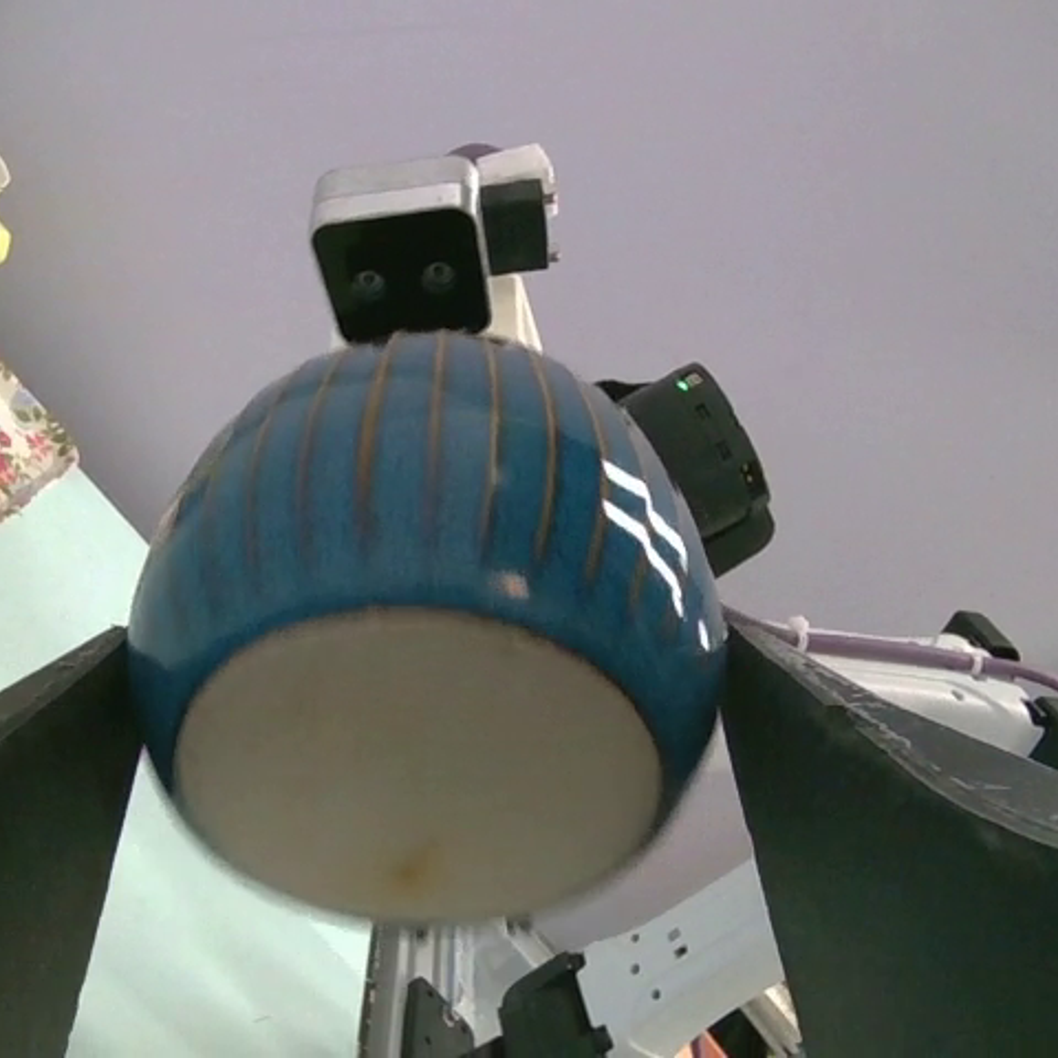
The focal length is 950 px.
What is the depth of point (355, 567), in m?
0.104
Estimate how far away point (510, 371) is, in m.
0.124
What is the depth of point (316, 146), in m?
0.691
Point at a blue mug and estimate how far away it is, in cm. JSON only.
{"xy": [430, 629], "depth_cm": 10.4}
